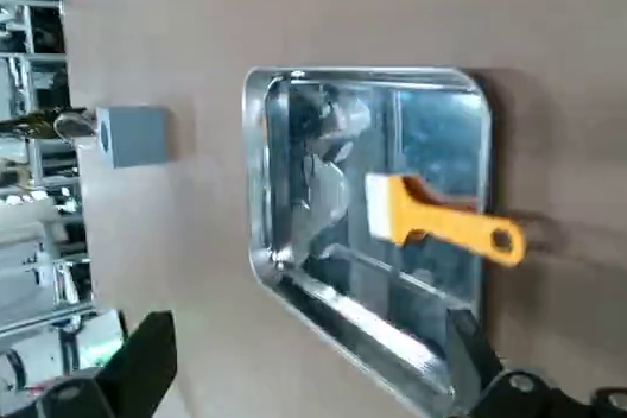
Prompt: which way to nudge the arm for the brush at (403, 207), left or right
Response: right

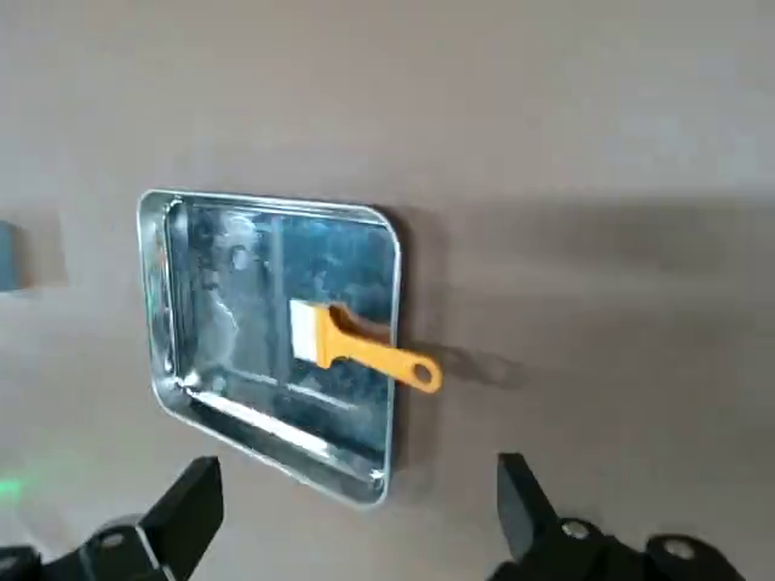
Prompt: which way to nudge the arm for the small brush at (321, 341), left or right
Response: left

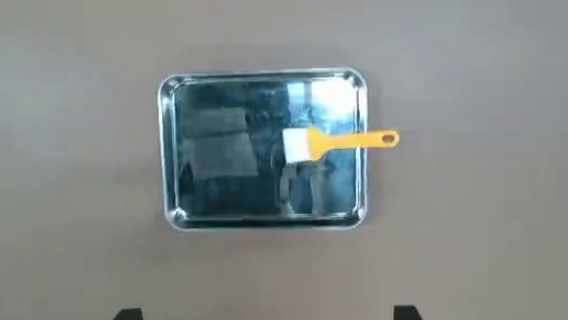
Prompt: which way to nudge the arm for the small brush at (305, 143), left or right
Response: right

